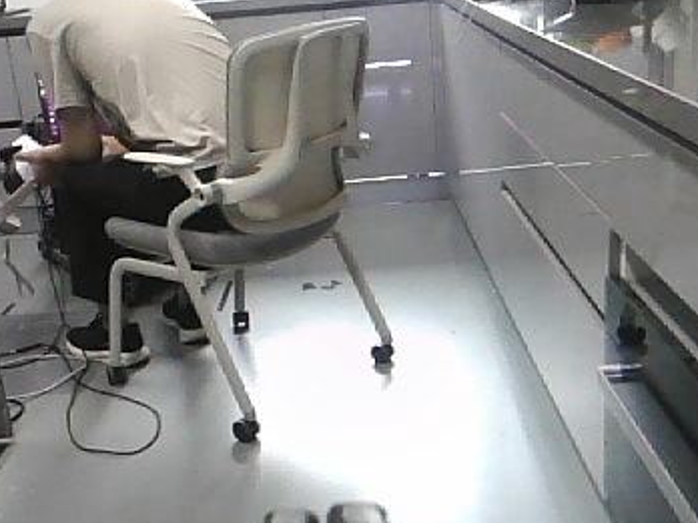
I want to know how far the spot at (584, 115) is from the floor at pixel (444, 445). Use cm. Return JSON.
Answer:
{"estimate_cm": 82.4}
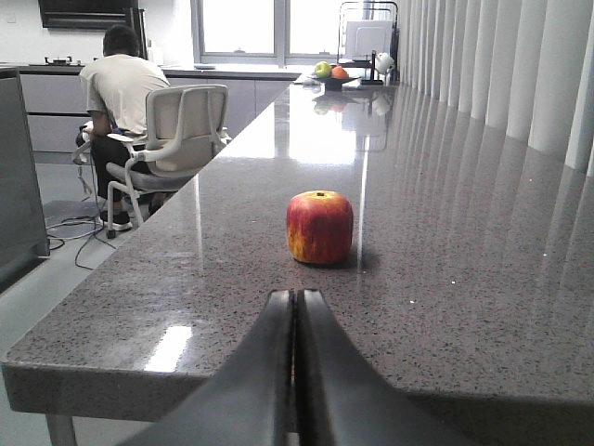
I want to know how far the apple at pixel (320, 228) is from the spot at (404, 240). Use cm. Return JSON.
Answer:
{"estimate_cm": 12.9}
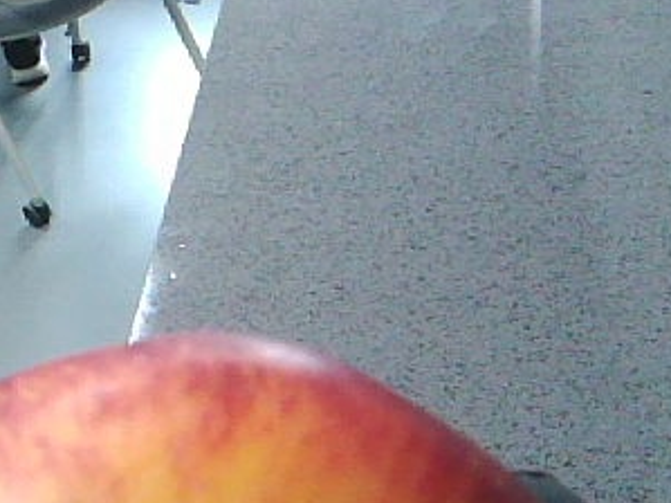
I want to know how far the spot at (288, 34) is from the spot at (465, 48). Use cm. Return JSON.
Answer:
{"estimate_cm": 16.2}
